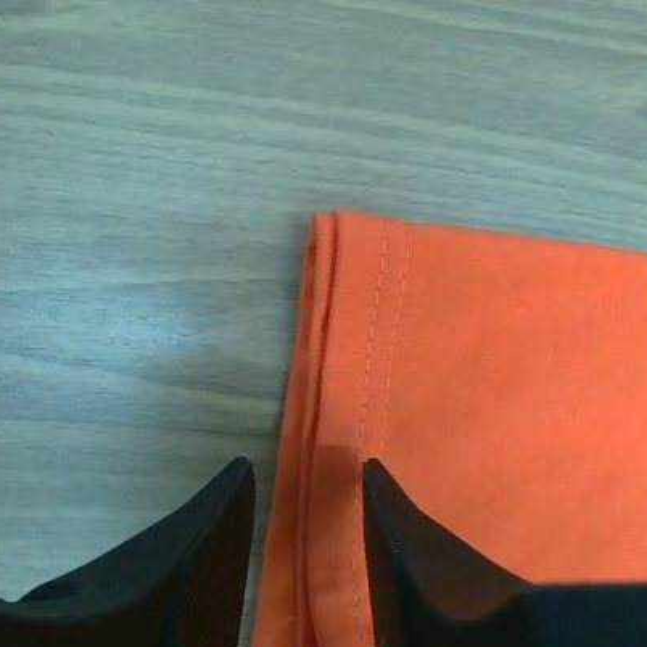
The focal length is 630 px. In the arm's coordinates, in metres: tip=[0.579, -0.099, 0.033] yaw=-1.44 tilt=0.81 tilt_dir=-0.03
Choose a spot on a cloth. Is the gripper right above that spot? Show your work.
Cloth: at (607, 414)
Going straight down, the gripper lands at: (303, 458)
Offset right in the image ≈ 0.085 m
Offset up in the image ≈ 0.008 m
Image right, in the arm's axes = (cos(yaw), sin(yaw)) = (cos(-1.44), sin(-1.44)) = (0.130, -0.991)
Image up, in the arm's axes = (-sin(yaw), cos(yaw)) = (0.991, 0.130)
Move = offset right × image right + offset up × image up = 0.085 × (0.130, -0.991) + 0.008 × (0.991, 0.130) = (0.019, -0.083) m
Target = tip + move = (0.579, -0.099) + (0.019, -0.083) = (0.598, -0.182) m
Length of the move = √(0.019² + (-0.083)²) = 0.085 m
Lined up (within 0.02 m)? 0.085 ≥ 0.02, so no
